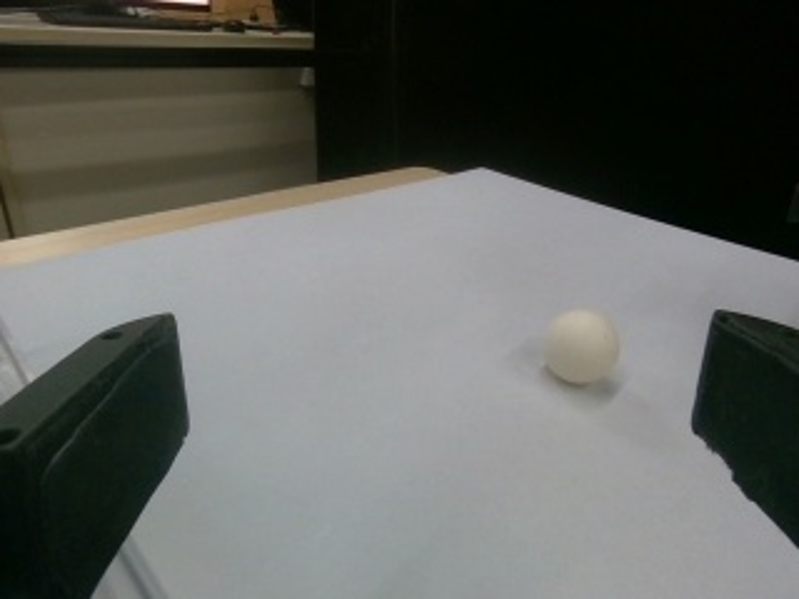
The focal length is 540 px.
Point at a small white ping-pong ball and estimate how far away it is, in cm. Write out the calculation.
Pixel: (580, 335)
Endpoints: (581, 310), (581, 383)
Size in the image = 383 - 310 = 73 px
Actual size ≈ 3.8 cm
Depth = focal length × actual size / size in the image = 540 × 3.8 / 73 = 28.1 cm
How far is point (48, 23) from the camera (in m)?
1.323
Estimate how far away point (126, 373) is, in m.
0.071
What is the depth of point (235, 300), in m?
0.347
